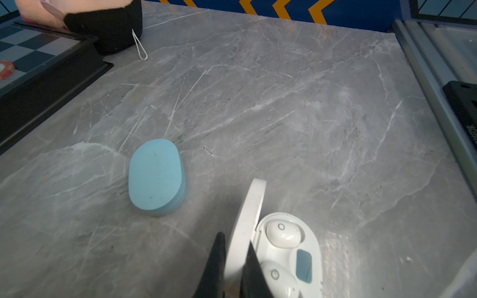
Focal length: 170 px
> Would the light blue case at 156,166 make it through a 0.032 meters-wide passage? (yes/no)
no
